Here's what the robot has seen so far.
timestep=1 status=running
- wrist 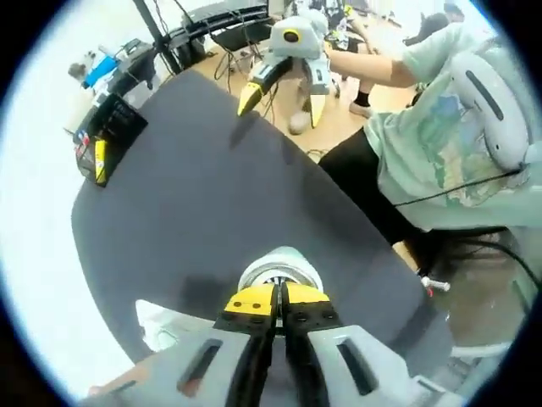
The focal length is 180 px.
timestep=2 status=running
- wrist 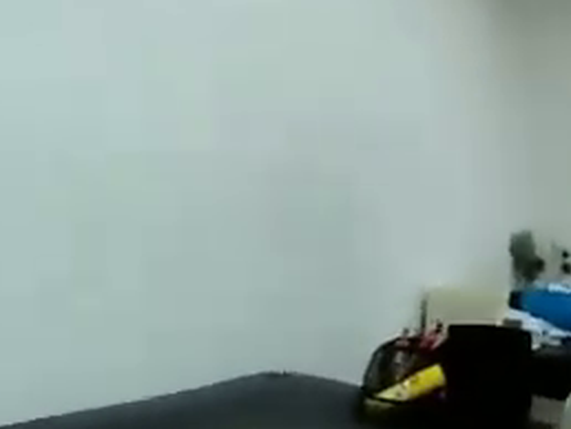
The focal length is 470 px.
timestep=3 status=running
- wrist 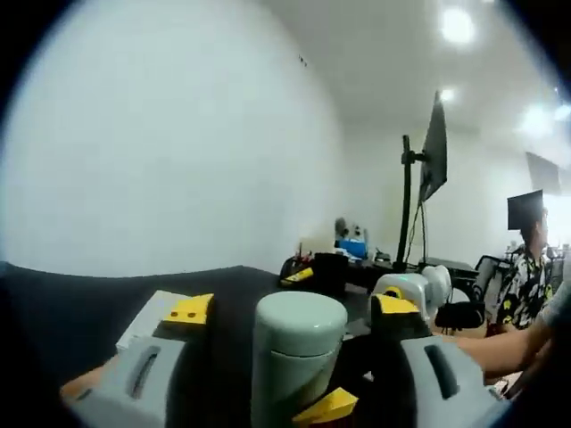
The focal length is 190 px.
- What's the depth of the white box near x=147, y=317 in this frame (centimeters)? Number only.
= 17.3
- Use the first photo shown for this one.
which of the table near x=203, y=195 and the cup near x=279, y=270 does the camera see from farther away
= table
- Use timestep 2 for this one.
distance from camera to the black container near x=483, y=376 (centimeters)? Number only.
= 52.9
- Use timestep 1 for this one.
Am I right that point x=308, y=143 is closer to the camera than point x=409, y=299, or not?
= no
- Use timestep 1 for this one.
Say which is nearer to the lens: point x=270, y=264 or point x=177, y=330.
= point x=270, y=264
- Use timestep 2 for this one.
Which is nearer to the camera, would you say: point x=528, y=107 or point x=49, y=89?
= point x=49, y=89
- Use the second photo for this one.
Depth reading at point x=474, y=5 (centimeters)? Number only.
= 177.2
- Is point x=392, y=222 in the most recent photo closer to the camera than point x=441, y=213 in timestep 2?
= no
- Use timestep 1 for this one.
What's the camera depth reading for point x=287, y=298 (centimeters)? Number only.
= 8.7
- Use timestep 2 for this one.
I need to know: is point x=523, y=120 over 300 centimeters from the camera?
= no
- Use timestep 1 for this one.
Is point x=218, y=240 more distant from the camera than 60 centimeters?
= no
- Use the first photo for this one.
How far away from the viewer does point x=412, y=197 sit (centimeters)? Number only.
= 31.9
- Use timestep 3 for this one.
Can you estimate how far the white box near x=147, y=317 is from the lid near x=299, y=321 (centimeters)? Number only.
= 23.1
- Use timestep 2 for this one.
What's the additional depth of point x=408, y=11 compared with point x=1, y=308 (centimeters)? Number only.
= 81.8
